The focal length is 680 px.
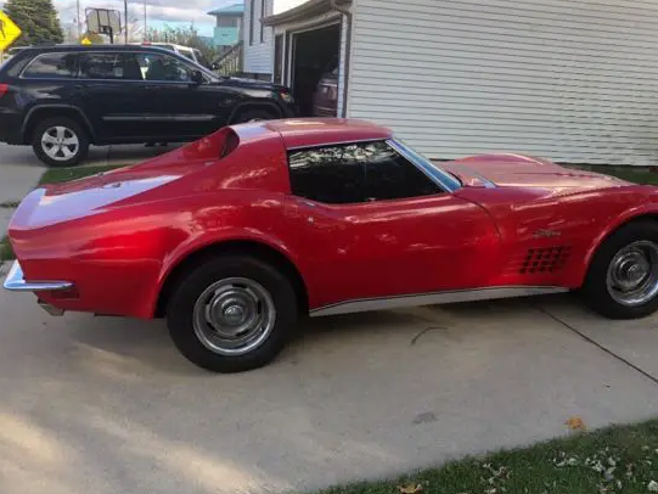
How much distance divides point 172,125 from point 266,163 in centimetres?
776

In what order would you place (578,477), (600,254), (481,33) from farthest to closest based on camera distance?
(481,33), (600,254), (578,477)

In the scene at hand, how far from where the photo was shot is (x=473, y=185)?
4301mm

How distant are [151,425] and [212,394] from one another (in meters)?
0.40

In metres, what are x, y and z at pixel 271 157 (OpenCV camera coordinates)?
(-0.34, -0.52, 4.00)

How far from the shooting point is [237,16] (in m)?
66.5

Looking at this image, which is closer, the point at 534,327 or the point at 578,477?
the point at 578,477

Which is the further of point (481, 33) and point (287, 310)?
point (481, 33)

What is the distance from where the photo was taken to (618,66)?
12052 millimetres

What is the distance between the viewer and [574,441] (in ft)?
10.4

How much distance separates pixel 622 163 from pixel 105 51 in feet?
30.9

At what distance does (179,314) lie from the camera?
3.70 metres

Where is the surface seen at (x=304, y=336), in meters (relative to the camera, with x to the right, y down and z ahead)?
(-0.16, 0.58, 4.42)

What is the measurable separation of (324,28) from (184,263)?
37.2ft

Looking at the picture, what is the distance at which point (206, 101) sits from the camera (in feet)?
36.9

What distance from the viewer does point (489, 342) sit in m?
4.31

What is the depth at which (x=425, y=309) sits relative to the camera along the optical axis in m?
4.84

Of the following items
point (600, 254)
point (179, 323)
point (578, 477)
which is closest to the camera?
point (578, 477)

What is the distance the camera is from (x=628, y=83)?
480 inches

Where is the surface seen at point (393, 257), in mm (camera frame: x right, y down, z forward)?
(381, 61, 3994)

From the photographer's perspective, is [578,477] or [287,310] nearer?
[578,477]

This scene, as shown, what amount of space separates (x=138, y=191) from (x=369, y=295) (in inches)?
58.2

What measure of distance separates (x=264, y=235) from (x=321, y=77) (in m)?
12.4
